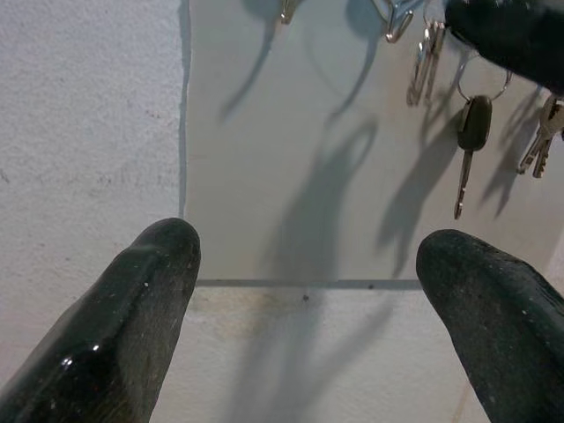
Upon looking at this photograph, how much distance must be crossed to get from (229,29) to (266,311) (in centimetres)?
19.6

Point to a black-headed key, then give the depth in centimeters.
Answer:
[473,123], 21.7 centimeters

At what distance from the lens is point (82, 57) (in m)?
0.191

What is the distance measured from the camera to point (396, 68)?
21.8 cm

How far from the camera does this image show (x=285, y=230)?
250 mm

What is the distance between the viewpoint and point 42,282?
23.6cm

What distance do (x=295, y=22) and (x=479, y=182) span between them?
0.561ft

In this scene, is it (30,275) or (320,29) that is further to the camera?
(30,275)

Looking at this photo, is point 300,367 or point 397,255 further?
point 300,367

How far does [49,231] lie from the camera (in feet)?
0.734

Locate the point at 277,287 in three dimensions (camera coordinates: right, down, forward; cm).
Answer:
(-0.6, 5.8, 27.1)

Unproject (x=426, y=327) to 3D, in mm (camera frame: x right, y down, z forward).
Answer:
(126, 103, 318)

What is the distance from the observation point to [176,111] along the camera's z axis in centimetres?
20.9

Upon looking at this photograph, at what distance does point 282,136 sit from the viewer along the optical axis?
224 mm

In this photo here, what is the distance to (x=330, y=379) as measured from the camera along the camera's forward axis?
1.060 feet

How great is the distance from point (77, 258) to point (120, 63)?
12.7cm

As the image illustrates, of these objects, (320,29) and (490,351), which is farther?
(320,29)

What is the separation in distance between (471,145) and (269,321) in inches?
7.48
